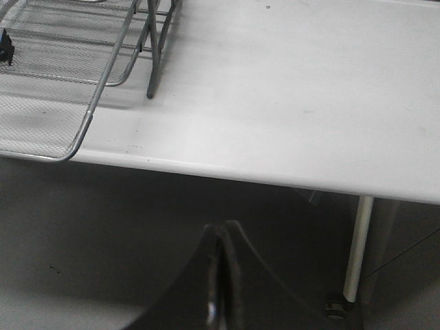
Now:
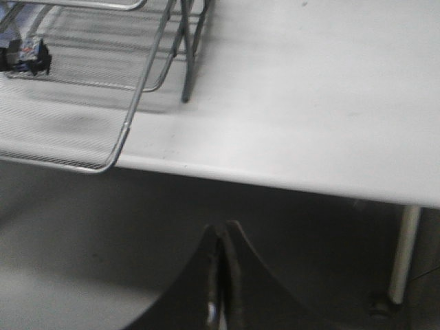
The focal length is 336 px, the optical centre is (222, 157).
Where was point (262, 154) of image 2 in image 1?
[224, 148]
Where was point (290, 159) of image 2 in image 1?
[251, 153]
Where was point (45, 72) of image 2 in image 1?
[7, 63]
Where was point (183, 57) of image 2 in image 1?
[149, 54]
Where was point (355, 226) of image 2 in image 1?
[316, 230]
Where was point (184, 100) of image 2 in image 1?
[149, 96]
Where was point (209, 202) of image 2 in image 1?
[174, 208]
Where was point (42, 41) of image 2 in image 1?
[5, 32]
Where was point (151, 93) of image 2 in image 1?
[115, 88]
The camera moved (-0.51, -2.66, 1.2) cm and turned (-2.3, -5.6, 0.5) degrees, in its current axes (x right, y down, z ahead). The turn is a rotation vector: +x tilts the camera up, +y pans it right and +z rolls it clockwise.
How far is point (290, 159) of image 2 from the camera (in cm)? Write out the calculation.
Match in image 1: (251, 153)
Lens distortion: small
Without the rotation = (251, 153) rotated by (2.3, 5.6, -0.5) degrees = (284, 139)
Parallax in y = 139 - 159 = -20 px
Pixels from centre = 139 - 157 = -18 px
Depth = (focal length * move down - pixels from centre * move ahead) / parallax = (336 * (-2.66) - (-18) * 1.2) / (-20) = (-893.76 - (-21.6)) / (-20) = -872.16 / (-20) = 43.6 cm
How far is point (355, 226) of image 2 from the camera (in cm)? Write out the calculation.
Match in image 1: (316, 230)
Lens distortion: small
Without the rotation = (316, 230) rotated by (2.3, 5.6, -0.5) degrees = (352, 217)
Parallax in y = 217 - 226 = -9 px, too small to triangulate
Depth by eye: about 107.3 cm
